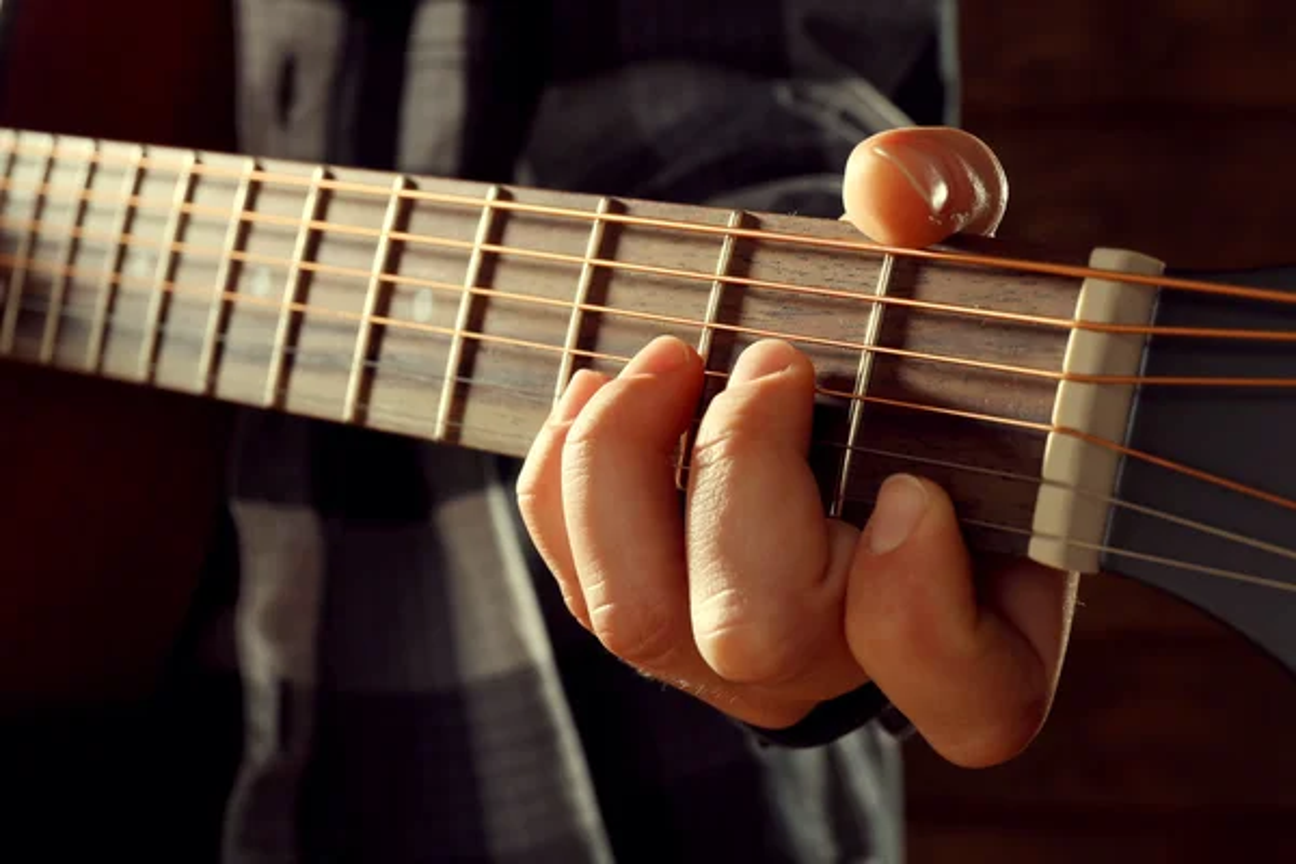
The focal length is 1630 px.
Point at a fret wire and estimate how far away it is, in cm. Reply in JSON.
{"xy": [709, 333], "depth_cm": 25.4}
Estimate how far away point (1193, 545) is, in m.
0.223
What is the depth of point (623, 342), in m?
0.260
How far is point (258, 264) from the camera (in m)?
0.306
